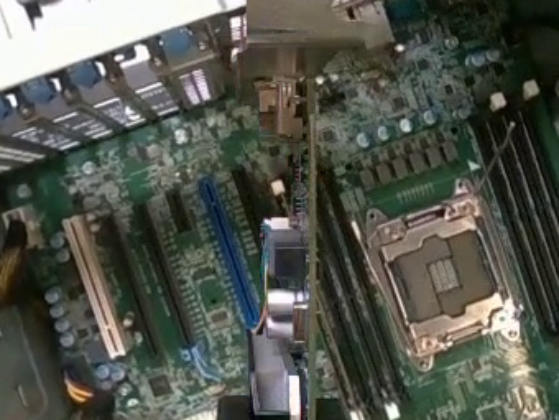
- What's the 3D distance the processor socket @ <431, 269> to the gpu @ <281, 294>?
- Estimated: 24.8 cm.
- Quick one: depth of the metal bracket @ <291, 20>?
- Its depth is about 14.5 cm.
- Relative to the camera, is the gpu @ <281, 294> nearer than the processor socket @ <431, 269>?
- Yes.
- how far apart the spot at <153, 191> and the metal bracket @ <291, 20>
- About 25.1 cm apart.
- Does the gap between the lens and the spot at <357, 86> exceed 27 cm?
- Yes.
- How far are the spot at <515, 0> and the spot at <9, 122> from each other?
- 28.9 cm
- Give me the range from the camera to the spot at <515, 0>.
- The depth is 38.6 cm.
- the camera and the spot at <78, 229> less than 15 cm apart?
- No.
